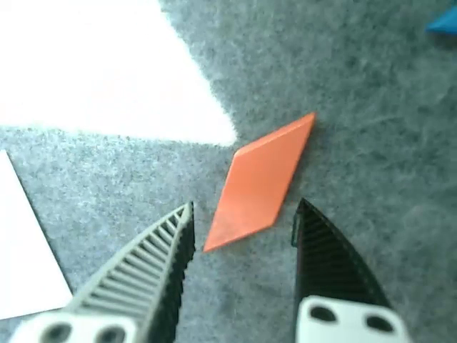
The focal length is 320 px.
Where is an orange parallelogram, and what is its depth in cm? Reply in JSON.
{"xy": [264, 164], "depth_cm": 12.1}
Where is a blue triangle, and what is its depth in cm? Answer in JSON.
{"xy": [445, 24], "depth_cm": 10.7}
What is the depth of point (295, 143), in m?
0.118
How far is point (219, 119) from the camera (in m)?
0.121
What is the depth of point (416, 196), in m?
0.130
